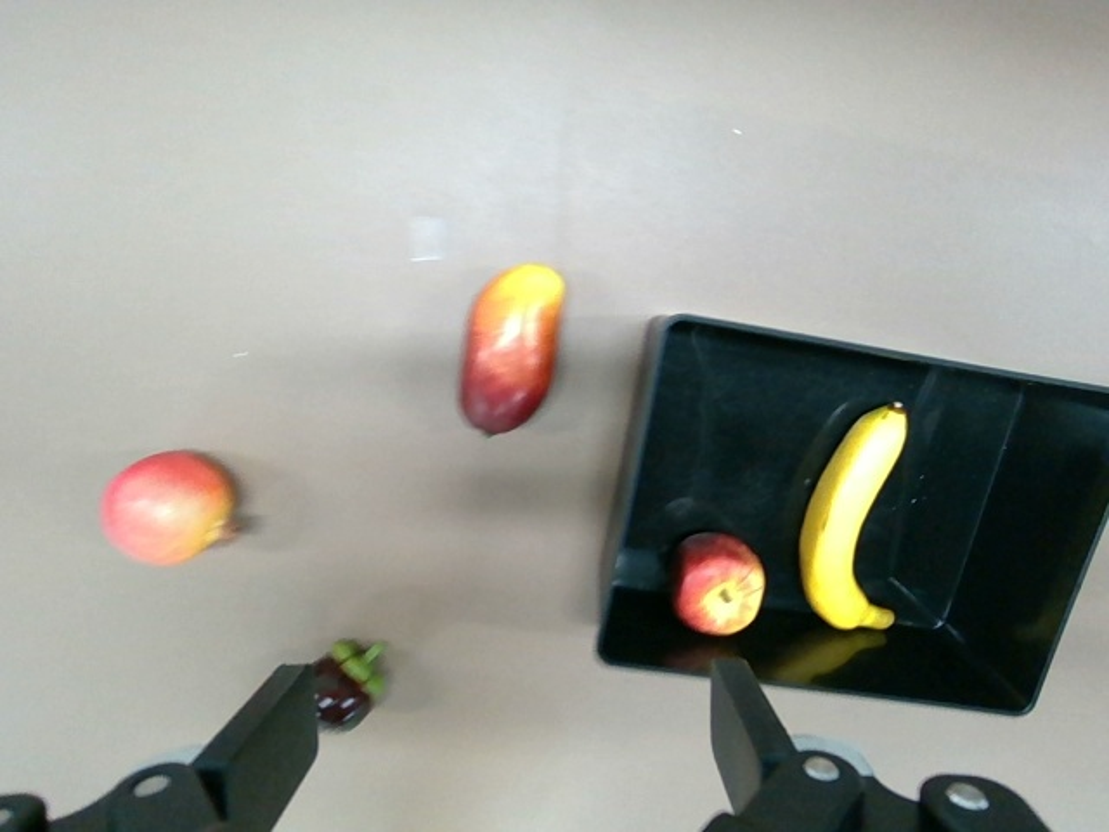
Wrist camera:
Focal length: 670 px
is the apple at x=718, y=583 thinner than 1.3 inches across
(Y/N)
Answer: N
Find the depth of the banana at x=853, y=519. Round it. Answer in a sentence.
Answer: In camera coordinates, the banana at x=853, y=519 has a depth of 20 inches.
